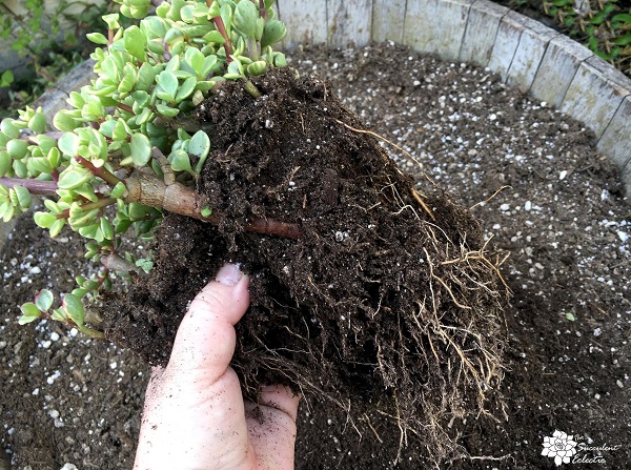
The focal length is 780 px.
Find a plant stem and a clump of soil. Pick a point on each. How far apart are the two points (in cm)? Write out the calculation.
Plant stem: at (196, 206), depth ≈ 30.3 cm
Clump of soil: at (342, 271), depth ≈ 30.8 cm
Difference across the image ≈ 6.2 cm
Depth difference = 30.8 - 30.3 = 0.5 cm
Total distance = √(difference across the image² + depth difference²) = √(6.2² + 0.5²) = 6.2 cm
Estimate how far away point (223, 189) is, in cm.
30.2
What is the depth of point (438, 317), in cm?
31.4
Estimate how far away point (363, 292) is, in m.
0.308
